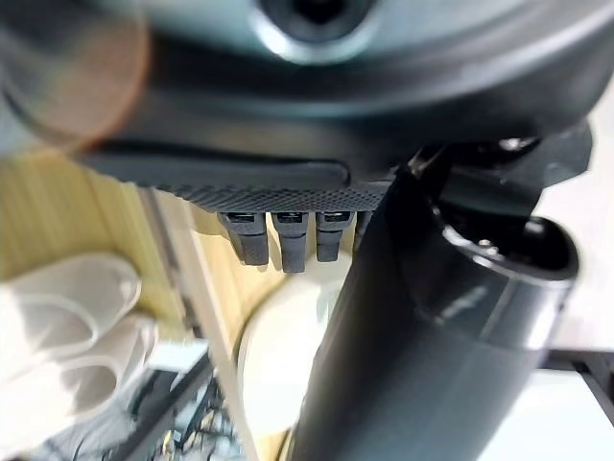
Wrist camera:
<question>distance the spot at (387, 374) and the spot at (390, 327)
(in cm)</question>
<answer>1.2 cm</answer>
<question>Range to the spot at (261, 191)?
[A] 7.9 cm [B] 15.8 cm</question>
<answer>[A]</answer>
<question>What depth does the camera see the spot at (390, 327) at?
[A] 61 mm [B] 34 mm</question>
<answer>[A]</answer>
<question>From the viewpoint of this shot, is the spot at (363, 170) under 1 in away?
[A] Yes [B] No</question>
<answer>[B]</answer>
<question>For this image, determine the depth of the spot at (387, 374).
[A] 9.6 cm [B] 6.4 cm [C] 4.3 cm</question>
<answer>[B]</answer>
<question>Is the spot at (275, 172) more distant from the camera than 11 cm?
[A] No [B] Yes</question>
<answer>[A]</answer>
